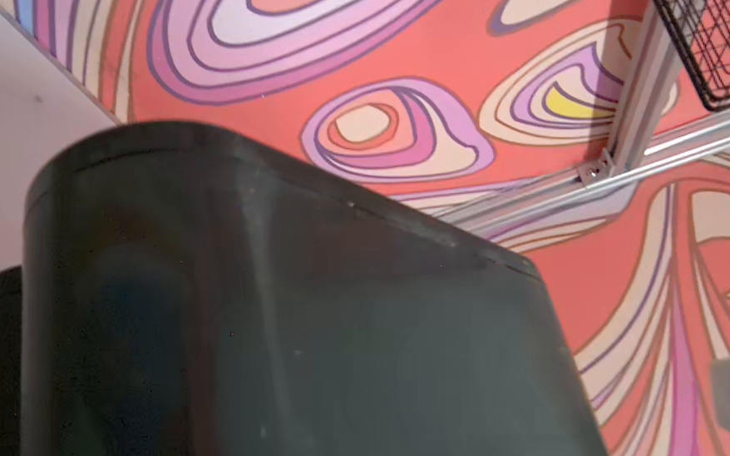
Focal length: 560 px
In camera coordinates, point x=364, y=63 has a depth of 55.6 centimetres.
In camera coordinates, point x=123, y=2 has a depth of 40.2 centimetres.
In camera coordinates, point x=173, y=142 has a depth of 10.2 centimetres.
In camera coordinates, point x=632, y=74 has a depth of 70.5 centimetres.
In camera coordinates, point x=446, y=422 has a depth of 13.2 centimetres.
